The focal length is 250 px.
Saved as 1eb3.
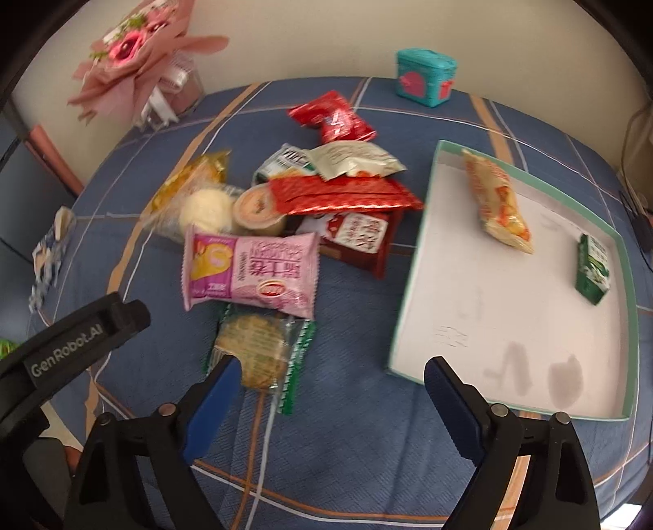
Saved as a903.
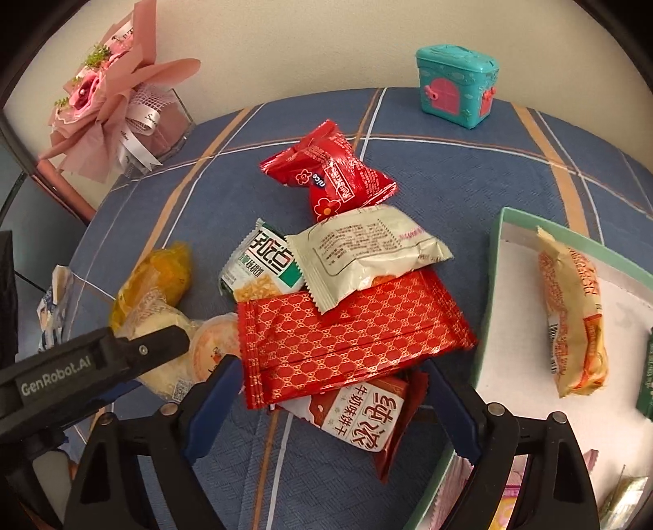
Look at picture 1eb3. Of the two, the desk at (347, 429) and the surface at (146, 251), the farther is the surface at (146, 251).
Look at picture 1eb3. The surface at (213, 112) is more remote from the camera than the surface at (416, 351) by 18.3 centimetres.
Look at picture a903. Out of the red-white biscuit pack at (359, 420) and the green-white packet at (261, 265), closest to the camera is the red-white biscuit pack.
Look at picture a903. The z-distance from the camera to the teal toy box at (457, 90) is 17.0 centimetres.
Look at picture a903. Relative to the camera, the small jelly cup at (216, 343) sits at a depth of 12.7 centimetres.
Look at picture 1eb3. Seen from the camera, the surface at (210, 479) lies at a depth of 13.6 centimetres.
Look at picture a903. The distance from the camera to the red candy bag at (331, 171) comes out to 15.1 centimetres.
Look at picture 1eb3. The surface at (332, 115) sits 22.0 centimetres from the camera.
